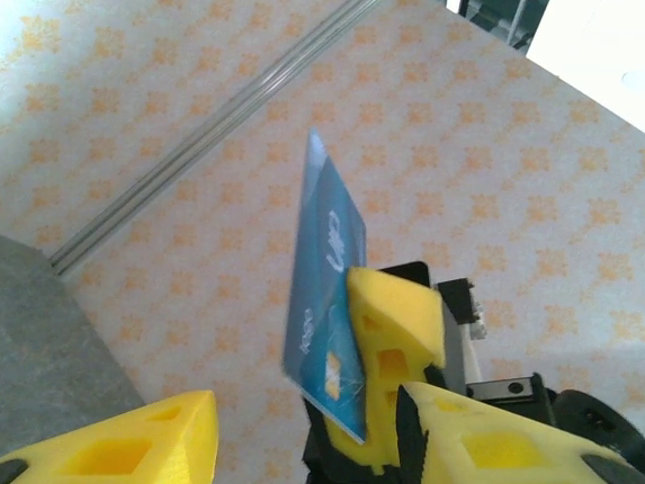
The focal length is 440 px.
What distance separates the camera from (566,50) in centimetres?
187.3

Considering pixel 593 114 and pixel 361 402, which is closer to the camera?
pixel 361 402

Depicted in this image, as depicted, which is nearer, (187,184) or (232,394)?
(232,394)

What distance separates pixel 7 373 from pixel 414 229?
63.1 centimetres

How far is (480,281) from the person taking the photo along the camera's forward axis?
29.61 inches

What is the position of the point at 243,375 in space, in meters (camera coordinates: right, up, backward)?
(-0.135, -0.229, -0.754)

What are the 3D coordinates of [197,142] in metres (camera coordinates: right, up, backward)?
(-0.250, 0.199, -0.876)

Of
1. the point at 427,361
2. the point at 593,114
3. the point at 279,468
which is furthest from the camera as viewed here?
the point at 593,114

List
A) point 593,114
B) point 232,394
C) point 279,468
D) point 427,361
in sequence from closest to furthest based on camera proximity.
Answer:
point 427,361 < point 279,468 < point 232,394 < point 593,114

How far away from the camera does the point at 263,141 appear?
888 millimetres

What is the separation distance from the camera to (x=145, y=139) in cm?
80.1

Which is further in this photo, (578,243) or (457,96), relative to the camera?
(457,96)

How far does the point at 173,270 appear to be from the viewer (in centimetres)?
82.9

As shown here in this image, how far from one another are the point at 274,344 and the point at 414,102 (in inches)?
20.92

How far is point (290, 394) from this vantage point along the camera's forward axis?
0.73 m

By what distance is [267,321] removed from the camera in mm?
778

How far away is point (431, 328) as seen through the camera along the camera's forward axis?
138 millimetres

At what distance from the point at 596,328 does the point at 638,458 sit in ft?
1.84

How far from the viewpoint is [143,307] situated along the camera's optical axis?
815 millimetres

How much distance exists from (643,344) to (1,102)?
0.99 m

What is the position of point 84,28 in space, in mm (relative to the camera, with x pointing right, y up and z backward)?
(-325, 292, -590)

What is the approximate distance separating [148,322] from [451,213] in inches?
23.12

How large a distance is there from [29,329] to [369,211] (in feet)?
1.86
